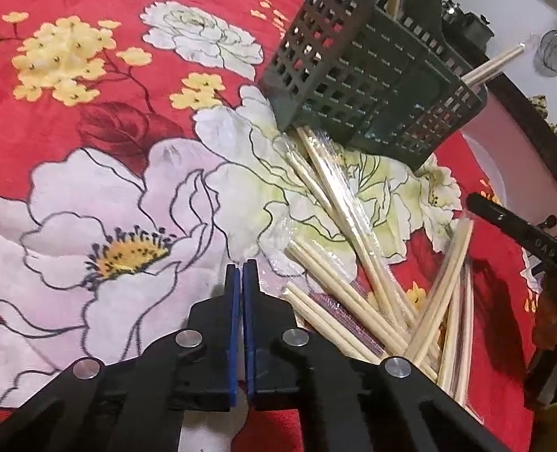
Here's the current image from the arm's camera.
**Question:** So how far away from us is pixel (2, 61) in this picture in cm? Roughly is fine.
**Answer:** 11 cm

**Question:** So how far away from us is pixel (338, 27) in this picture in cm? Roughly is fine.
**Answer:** 17 cm

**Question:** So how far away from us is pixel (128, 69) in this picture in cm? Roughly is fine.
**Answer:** 17 cm

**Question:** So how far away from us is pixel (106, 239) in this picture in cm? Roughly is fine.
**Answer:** 11 cm

